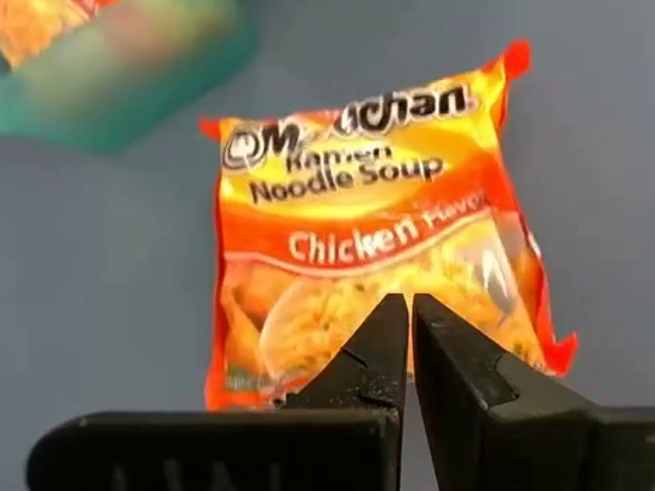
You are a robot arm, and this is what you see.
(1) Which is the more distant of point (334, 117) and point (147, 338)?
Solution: point (147, 338)
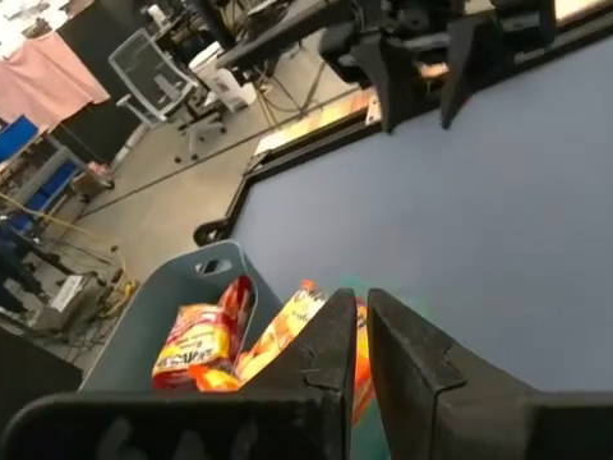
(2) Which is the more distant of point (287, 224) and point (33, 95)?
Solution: point (33, 95)
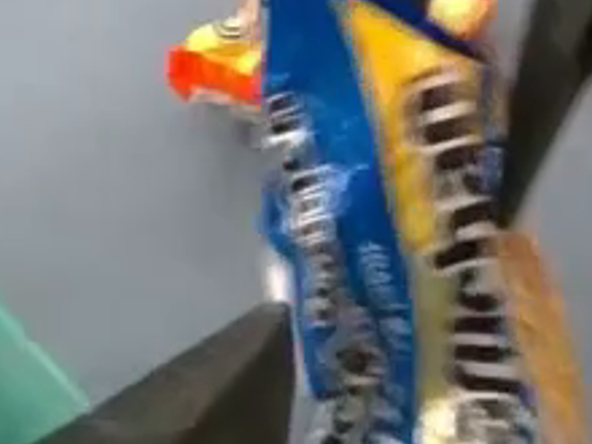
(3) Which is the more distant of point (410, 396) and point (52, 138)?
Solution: point (52, 138)
